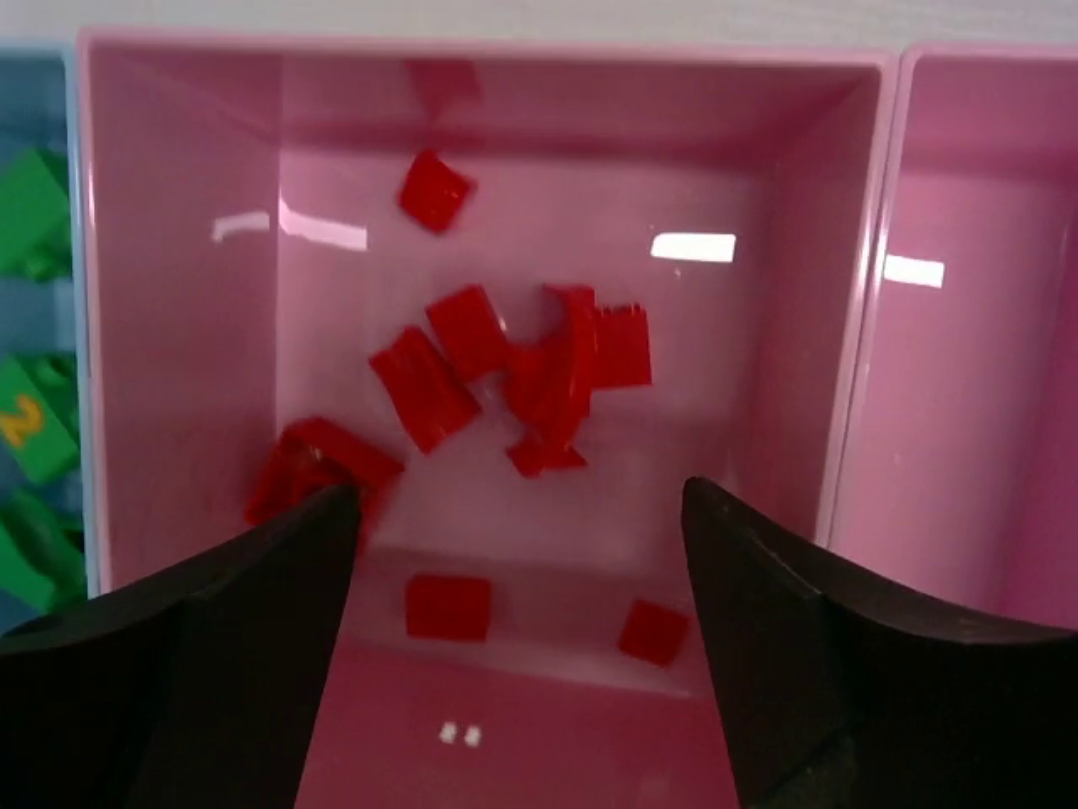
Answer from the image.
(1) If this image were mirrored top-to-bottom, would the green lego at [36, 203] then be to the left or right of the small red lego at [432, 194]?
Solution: Left.
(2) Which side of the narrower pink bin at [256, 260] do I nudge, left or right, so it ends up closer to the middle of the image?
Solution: Left.
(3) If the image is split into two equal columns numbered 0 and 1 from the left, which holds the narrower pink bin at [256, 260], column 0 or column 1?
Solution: Column 0.
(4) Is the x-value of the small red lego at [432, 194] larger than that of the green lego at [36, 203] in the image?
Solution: Yes.
